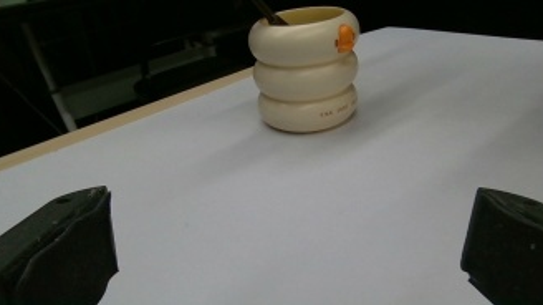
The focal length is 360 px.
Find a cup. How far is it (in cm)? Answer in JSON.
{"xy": [303, 70], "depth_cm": 32.1}
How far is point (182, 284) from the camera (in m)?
0.222
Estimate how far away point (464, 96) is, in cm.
38.9
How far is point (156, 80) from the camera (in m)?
1.264
